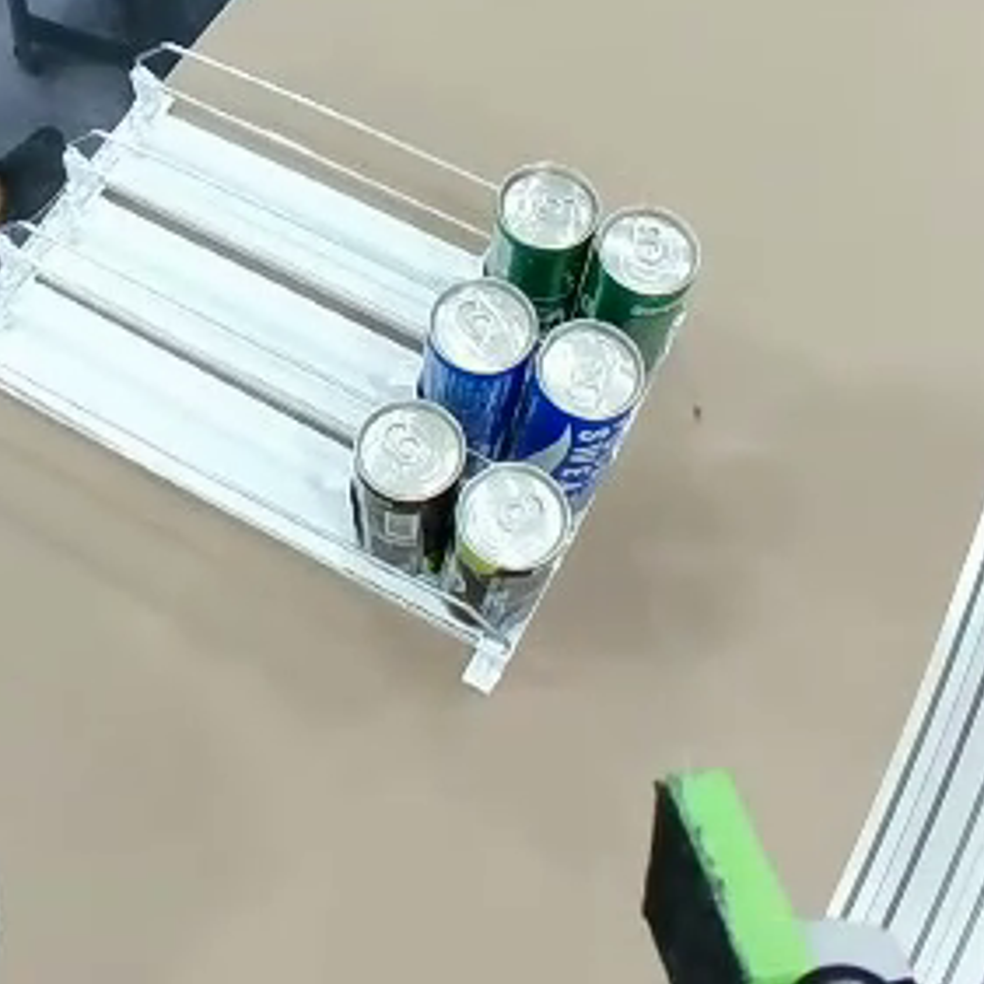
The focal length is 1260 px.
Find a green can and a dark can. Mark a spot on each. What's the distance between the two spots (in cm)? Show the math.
Green can: pixel (646, 264), depth ≈ 59.6 cm
Dark can: pixel (411, 439), depth ≈ 58.3 cm
Difference in the image plane ≈ 14.3 cm
Depth difference = 59.6 - 58.3 = 1.3 cm
Total distance = sqrt(difference in the image plane^2 + depth difference^2) = sqrt(14.3^2 + 1.3^2) = 14.4 cm
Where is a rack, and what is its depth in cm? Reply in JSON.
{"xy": [218, 299], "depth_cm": 74.9}
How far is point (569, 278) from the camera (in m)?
0.630
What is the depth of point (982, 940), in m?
0.703
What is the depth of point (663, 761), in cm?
63.7
